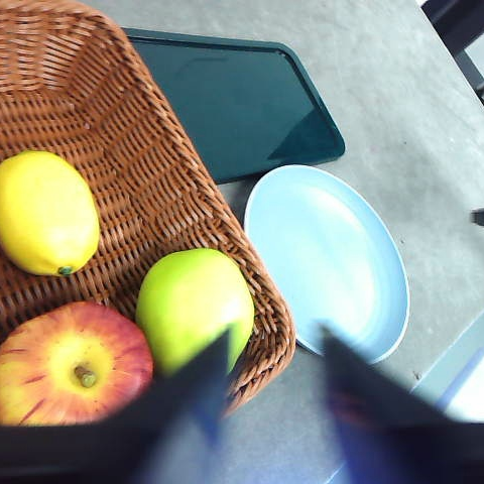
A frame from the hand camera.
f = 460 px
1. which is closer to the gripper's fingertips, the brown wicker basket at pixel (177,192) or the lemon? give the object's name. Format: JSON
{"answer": "lemon"}
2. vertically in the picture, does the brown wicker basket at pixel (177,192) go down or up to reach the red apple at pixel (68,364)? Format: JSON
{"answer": "down"}
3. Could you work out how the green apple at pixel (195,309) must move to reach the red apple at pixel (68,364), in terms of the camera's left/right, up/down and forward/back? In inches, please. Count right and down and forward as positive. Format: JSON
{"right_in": -2.0, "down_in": 0.7, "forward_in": -1.7}
